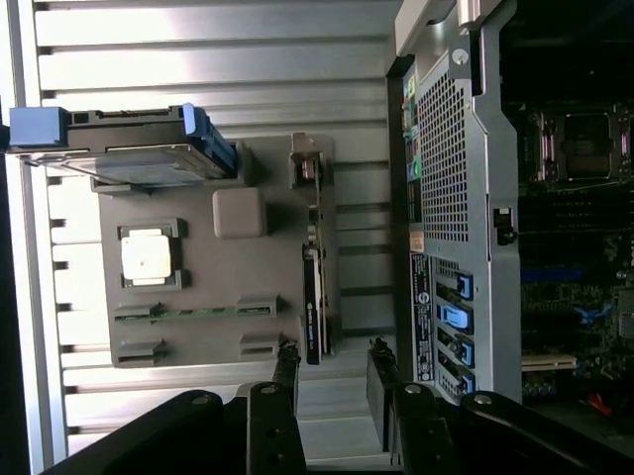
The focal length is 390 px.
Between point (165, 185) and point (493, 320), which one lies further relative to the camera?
point (165, 185)

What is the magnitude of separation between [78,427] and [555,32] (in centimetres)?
57.3

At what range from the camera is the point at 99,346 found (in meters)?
0.374

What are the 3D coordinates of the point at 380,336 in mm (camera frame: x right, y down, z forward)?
(63, 92, 379)

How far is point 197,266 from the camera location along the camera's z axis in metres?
0.367

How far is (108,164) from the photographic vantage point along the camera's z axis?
246mm

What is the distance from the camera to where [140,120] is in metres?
0.215

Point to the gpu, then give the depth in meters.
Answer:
(313, 286), 0.297 meters

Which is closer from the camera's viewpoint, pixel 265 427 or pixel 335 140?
pixel 265 427

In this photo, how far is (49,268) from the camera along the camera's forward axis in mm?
368

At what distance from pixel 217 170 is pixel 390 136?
16.2 centimetres

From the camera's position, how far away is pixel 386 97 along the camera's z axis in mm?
372

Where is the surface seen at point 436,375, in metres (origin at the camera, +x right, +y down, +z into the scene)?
(0.112, 0.124, 0.363)

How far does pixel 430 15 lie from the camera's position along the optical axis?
24.8 cm

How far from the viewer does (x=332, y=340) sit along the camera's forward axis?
1.240ft

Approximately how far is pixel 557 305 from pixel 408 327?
14.4 cm

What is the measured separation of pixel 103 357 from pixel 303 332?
20.9cm

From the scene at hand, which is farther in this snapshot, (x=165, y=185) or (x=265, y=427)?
(x=165, y=185)
